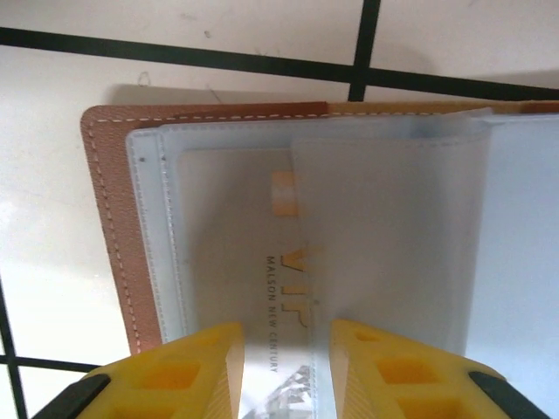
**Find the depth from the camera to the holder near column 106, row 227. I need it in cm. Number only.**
9.5

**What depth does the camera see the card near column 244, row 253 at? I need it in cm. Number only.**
9.0

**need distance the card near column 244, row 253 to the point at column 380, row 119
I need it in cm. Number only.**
4.7

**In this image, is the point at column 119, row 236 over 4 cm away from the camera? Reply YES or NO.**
YES

